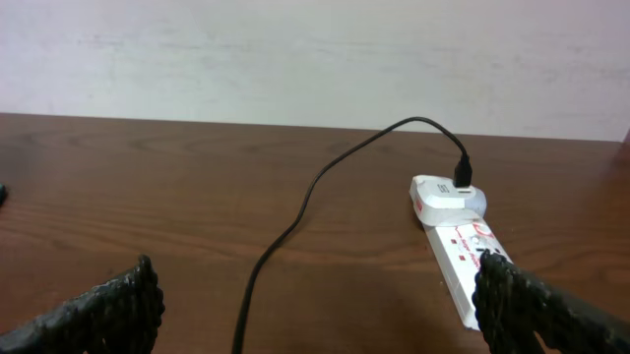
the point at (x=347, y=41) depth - 540 mm
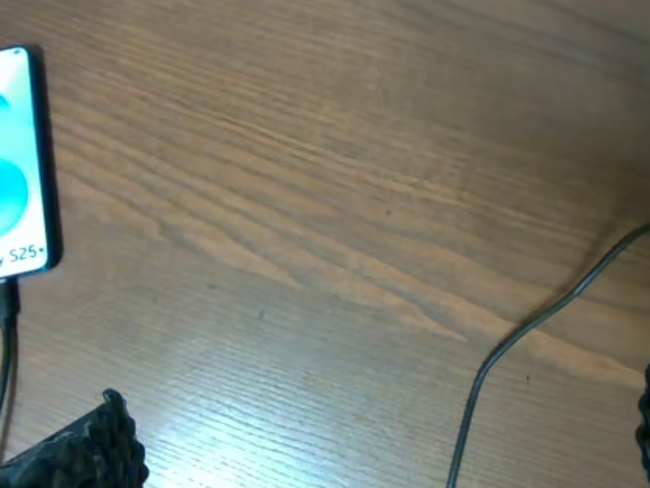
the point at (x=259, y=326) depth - 320 mm
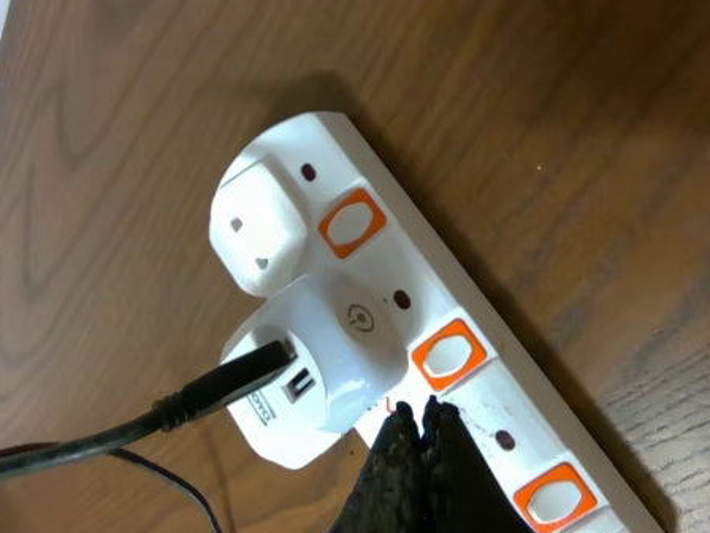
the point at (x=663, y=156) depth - 132 mm
